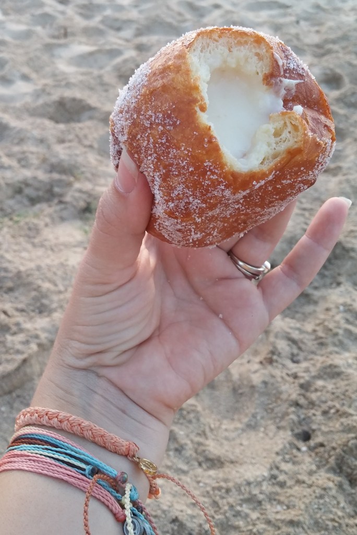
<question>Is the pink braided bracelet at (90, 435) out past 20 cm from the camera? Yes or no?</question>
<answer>Yes.</answer>
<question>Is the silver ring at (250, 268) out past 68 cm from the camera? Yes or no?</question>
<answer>No.</answer>
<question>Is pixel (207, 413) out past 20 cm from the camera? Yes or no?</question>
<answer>Yes.</answer>
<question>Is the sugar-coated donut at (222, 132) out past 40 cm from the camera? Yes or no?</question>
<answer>No.</answer>
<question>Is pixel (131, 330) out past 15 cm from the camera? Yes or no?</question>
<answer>Yes.</answer>
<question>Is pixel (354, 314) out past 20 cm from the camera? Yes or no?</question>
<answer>Yes.</answer>
